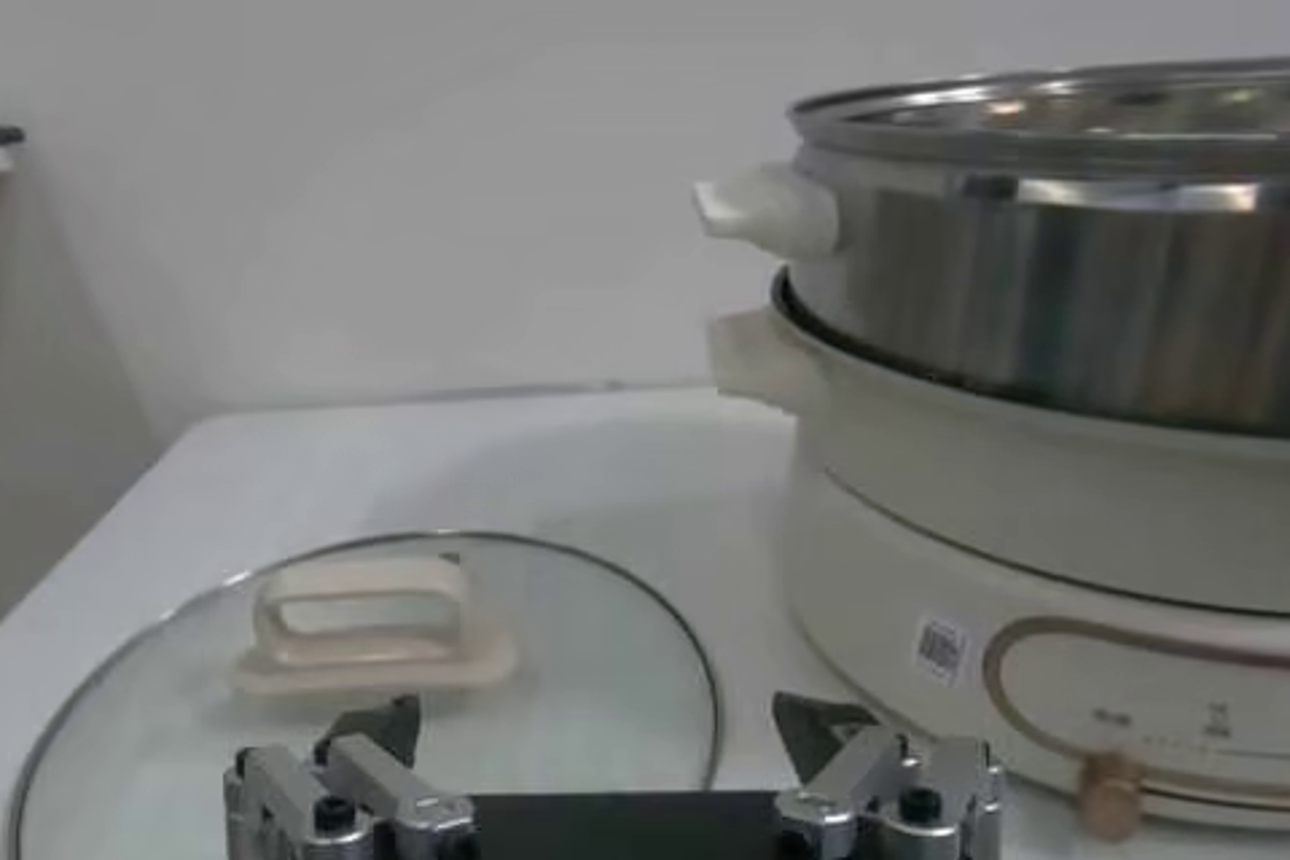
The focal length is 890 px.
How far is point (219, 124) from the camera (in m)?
0.624
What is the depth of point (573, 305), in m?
0.675
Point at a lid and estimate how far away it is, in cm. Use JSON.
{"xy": [584, 713], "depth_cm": 37.6}
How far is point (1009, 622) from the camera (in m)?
0.288
